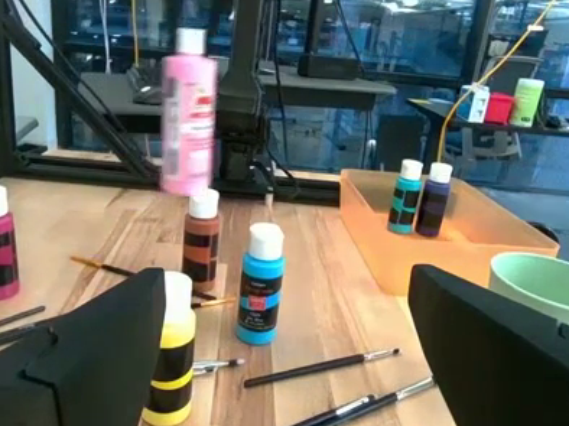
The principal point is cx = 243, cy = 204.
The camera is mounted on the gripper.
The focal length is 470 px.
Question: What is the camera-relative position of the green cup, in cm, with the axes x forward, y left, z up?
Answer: [35.1, -21.8, -6.0]

